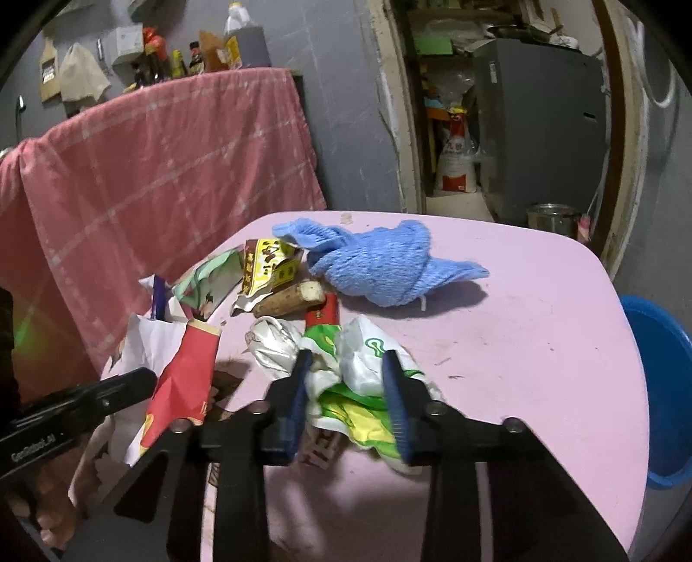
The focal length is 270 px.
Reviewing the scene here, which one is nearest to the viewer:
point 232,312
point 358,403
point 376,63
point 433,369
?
point 358,403

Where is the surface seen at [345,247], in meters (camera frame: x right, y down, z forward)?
(0.002, -0.028, 0.181)

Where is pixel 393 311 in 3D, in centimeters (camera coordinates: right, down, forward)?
(3.5, 1.7, 18.3)

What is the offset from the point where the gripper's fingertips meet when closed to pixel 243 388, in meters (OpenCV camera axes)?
(-0.065, 0.028, 0.024)

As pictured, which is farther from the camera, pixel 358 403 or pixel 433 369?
pixel 433 369

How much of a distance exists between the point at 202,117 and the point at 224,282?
0.280 metres

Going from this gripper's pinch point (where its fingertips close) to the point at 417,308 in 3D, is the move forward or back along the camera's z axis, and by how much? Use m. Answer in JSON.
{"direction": "forward", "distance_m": 0.052}

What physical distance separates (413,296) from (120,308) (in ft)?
0.966

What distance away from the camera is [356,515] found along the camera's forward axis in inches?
3.39

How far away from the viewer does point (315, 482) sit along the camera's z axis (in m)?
0.102

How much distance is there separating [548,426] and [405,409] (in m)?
0.095

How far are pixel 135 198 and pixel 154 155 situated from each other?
2.44 inches

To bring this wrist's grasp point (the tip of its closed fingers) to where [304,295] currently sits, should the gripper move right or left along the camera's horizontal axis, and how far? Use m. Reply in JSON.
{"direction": "left", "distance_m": 0.027}

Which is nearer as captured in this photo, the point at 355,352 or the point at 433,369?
the point at 355,352

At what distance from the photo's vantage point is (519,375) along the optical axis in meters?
0.122

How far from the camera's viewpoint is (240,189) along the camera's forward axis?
0.400 meters

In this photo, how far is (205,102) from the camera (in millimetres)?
294

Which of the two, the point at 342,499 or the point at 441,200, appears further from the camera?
the point at 441,200

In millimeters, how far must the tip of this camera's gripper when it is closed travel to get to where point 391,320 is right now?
60

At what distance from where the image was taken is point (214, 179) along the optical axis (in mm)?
349

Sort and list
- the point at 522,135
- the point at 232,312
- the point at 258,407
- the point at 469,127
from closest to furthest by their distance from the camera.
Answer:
1. the point at 258,407
2. the point at 232,312
3. the point at 522,135
4. the point at 469,127

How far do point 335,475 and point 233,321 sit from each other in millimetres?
149

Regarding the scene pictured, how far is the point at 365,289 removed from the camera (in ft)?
0.554

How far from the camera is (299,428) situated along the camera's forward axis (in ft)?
0.262

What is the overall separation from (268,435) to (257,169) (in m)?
0.462

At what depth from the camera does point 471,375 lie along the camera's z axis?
13.2 cm

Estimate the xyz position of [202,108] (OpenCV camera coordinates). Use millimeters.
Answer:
(-213, -272, 293)
